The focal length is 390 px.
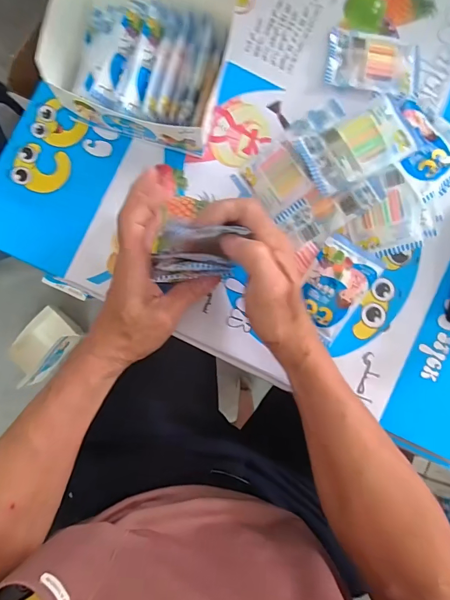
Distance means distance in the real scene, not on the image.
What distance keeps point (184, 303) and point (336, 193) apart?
182mm

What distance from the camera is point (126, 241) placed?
320mm

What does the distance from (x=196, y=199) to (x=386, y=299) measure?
232 millimetres

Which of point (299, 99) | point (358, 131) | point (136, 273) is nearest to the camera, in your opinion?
point (136, 273)

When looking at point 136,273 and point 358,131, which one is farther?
point 358,131

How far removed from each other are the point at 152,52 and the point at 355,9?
243 mm

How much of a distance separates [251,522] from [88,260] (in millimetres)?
296

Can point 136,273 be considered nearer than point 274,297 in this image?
No

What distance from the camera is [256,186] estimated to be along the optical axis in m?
0.403

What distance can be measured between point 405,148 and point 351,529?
342 millimetres

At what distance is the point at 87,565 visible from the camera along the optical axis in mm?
233

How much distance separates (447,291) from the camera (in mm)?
421

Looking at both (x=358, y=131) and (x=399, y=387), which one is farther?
(x=399, y=387)

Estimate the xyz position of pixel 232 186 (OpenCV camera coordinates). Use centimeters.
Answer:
(0.8, -12.0, 41.0)

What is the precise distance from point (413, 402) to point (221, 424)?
248 mm

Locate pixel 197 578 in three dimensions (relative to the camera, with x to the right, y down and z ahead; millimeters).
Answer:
(-19, 187, 259)

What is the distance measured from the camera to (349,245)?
0.393 meters

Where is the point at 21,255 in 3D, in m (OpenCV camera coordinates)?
(-0.209, -0.045, 0.395)

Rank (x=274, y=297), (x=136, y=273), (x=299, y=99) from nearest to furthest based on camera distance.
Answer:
(x=274, y=297), (x=136, y=273), (x=299, y=99)

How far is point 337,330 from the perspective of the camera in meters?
0.409

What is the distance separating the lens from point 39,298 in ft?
3.237

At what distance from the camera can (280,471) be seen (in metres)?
0.444

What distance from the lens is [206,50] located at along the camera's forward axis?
34.8 cm
